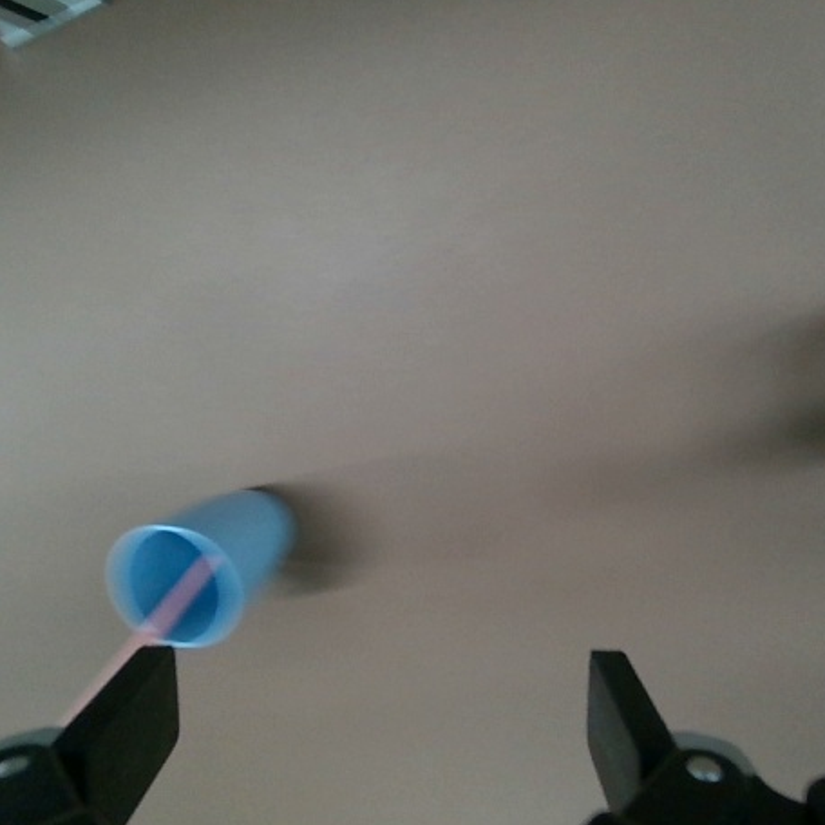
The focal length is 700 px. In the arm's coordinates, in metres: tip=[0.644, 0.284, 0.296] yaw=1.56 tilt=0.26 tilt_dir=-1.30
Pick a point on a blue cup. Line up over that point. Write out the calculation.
Blue cup: at (245, 527)
Going straight down, the gripper lands at: (533, 418)
Gap right in the picture ≈ -0.178 m
Gap up in the picture ≈ -0.068 m
Picture right, in the arm's axes = (cos(yaw), sin(yaw)) = (cos(1.56), sin(1.56)) = (0.011, 1.000)
Picture up, in the arm's axes = (-sin(yaw), cos(yaw)) = (-1.000, 0.011)
Move = gap right × picture right + gap up × picture up = -0.178 × (0.011, 1.000) + (-0.068) × (-1.000, 0.011) = (0.066, -0.179) m
Goal = tip + move = (0.644, 0.284) + (0.066, -0.179) = (0.710, 0.105) m
Length of the move = √(0.066² + (-0.179)²) = 0.191 m
Lined up to begin with (within 0.02 m)? 0.191 ≥ 0.02, so no
